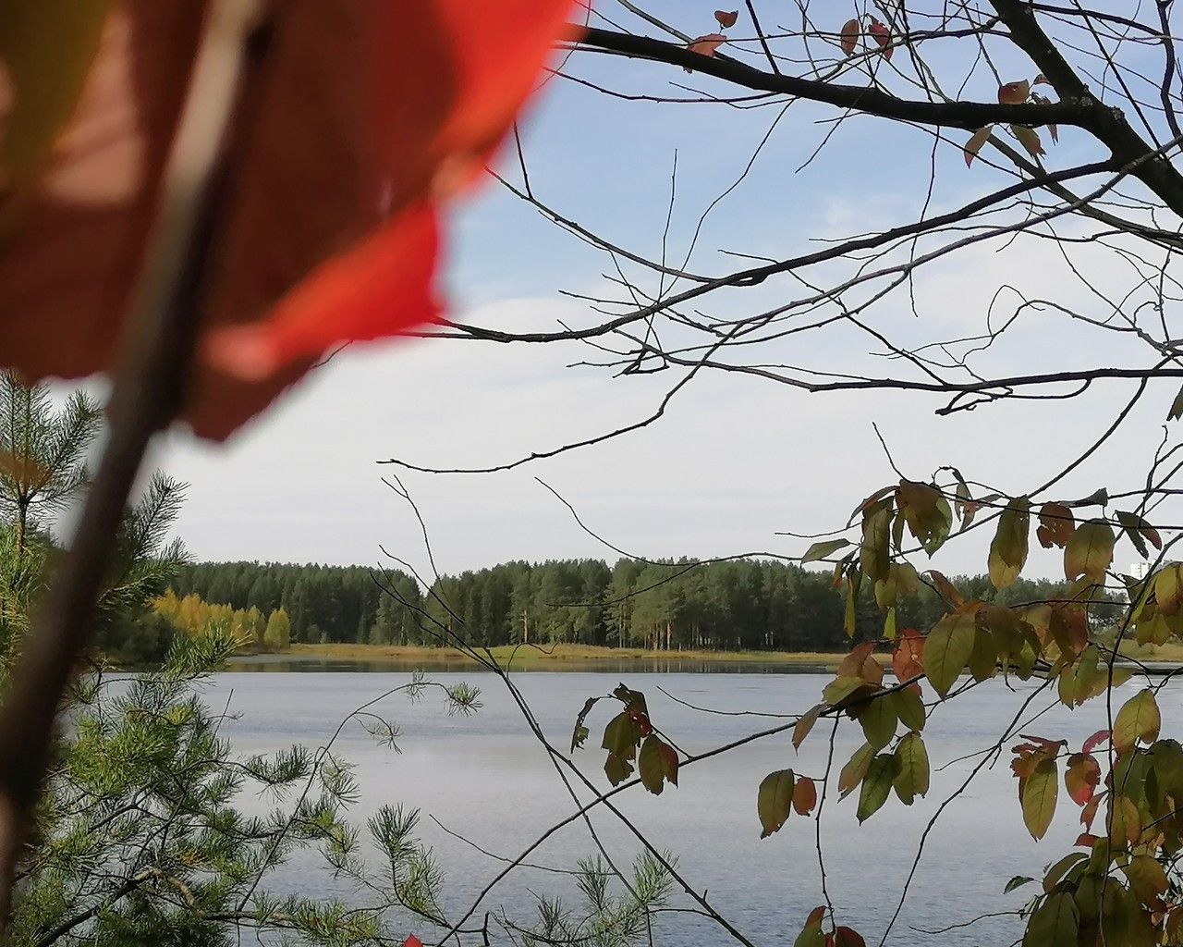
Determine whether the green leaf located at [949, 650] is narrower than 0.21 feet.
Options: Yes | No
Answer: Yes
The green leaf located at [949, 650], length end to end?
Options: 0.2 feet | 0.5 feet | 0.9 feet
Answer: 0.2 feet
